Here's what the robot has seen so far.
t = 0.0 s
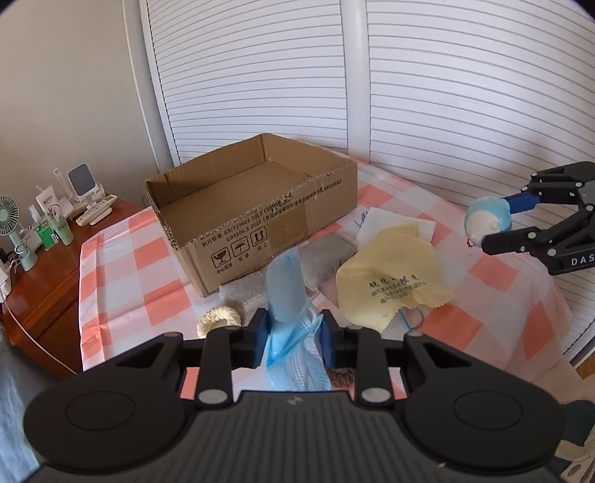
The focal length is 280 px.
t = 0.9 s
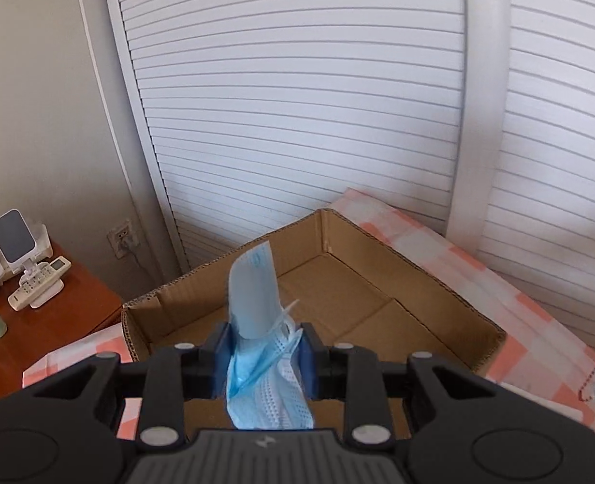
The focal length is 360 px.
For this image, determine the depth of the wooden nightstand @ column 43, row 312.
Looks like 47.3cm.
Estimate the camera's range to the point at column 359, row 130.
51.1cm from the camera.
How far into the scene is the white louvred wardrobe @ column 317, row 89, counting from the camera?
Maybe 50.7cm.
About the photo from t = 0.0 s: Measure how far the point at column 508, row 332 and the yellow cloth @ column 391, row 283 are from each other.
About 14.5cm apart.
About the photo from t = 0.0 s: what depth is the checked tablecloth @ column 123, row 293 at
Estimated at 31.5cm.
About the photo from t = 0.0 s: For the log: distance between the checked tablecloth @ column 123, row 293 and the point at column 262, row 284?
I'd say 19.5cm.
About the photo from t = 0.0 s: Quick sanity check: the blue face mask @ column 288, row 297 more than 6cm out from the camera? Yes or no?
Yes
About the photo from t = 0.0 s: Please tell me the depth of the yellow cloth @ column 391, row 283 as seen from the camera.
It's about 26.1cm away.
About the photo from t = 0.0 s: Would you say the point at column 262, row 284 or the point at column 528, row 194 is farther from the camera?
The farther one is the point at column 262, row 284.
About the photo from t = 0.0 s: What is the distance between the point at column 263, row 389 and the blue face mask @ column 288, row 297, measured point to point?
It's about 12.1cm.
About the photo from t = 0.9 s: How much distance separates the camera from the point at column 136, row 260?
About 98.1cm from the camera.
